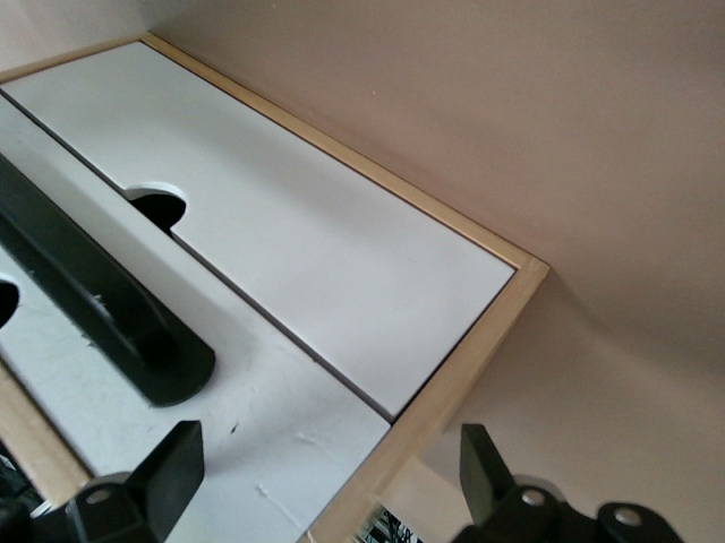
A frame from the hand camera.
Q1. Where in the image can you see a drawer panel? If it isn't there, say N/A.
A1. column 261, row 417

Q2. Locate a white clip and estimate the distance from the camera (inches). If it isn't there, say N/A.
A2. N/A

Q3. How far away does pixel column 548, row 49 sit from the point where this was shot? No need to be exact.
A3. Its depth is about 6 in.

